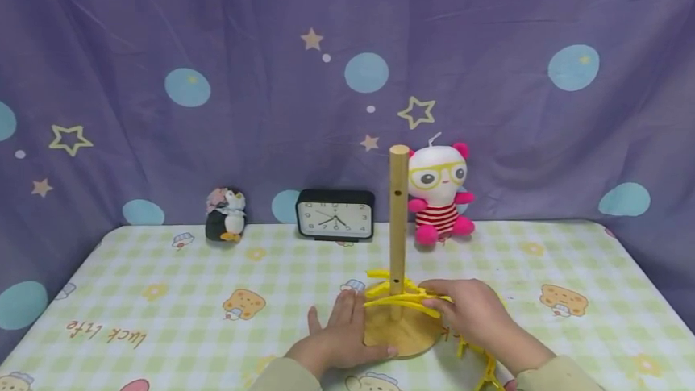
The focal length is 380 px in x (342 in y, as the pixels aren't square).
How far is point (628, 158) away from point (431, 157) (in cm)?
31.8

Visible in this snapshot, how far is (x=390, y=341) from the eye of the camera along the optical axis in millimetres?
558

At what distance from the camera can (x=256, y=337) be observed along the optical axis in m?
0.578

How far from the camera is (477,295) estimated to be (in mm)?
468

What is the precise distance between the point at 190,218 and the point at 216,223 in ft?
0.432

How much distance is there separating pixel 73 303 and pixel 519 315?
73.1cm

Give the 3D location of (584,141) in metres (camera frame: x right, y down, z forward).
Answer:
(0.391, -0.100, 0.641)

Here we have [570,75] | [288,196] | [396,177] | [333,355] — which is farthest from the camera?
[288,196]

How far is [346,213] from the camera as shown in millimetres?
717

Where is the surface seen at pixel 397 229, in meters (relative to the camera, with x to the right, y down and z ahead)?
(0.058, 0.044, 0.455)

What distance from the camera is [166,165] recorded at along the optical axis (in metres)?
0.735

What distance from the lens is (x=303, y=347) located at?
47.1cm

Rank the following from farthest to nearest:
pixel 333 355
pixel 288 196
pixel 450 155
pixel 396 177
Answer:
pixel 288 196 → pixel 450 155 → pixel 333 355 → pixel 396 177

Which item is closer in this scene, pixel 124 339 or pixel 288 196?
pixel 124 339

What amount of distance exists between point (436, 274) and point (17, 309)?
2.186 ft

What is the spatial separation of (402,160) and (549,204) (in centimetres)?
49.6

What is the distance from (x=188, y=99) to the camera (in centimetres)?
64.6

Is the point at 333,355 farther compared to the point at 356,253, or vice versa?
the point at 356,253

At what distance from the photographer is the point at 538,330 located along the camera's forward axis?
22.59 inches

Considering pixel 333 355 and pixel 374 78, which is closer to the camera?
pixel 333 355

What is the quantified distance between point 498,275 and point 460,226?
11.2 centimetres

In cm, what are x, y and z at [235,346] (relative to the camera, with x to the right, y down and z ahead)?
(-16.5, 24.7, 56.9)

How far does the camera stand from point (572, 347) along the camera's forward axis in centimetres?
54.7
